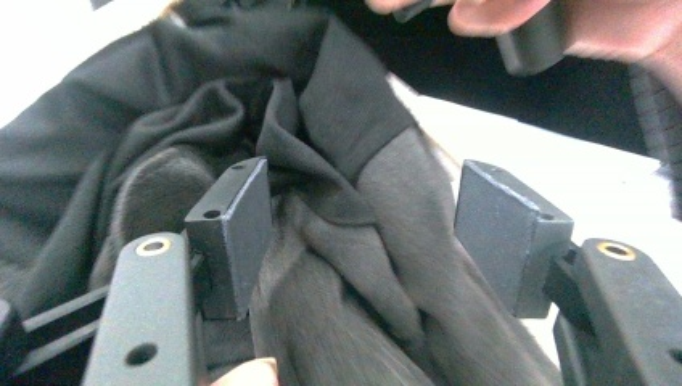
What's the as-the-crow-flies distance from point (217, 275) to point (110, 361), in millimeters? Answer: 32 mm
which is nearer, point (217, 275) or point (110, 361) Answer: point (110, 361)
How far away from the viewer does point (161, 327) sit, in millimeters? Answer: 54 mm
